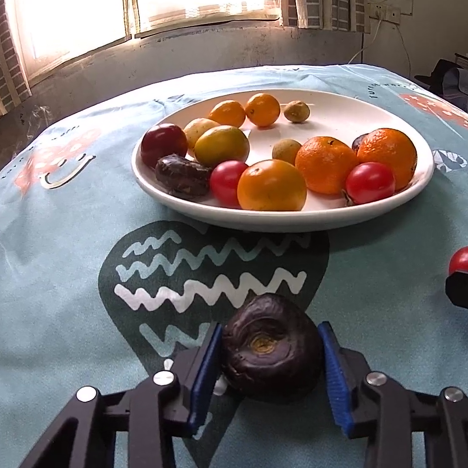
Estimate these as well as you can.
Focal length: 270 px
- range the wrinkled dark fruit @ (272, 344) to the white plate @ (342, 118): 26.2 centimetres
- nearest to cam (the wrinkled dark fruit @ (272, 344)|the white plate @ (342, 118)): the wrinkled dark fruit
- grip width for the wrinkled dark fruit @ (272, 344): 4.0 centimetres
